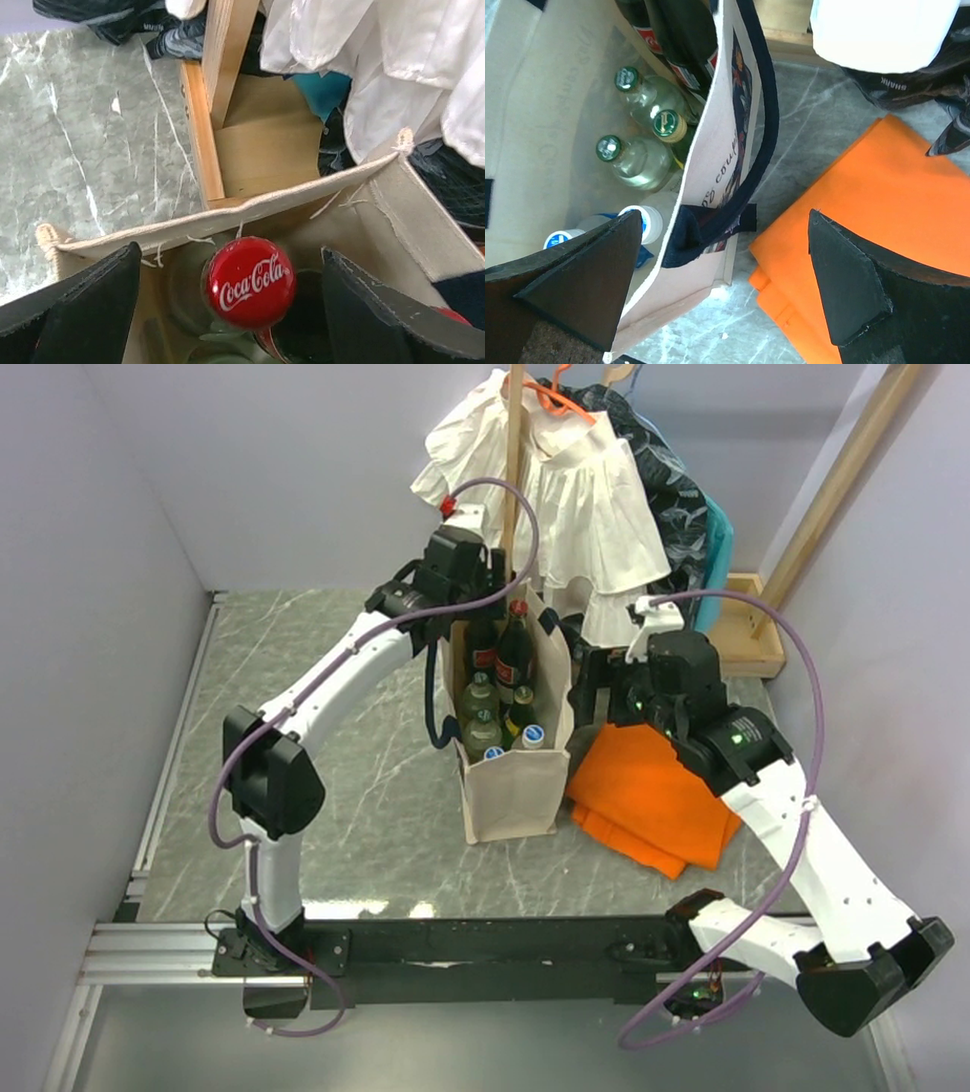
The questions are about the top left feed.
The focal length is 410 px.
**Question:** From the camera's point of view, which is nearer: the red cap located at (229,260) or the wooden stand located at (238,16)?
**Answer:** red cap

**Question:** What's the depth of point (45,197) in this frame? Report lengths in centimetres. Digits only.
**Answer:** 38.4

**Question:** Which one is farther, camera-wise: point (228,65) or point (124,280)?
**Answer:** point (228,65)

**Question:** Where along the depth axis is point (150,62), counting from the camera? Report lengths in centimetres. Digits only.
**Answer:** 43.5

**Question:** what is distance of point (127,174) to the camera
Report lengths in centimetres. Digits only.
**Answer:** 40.3

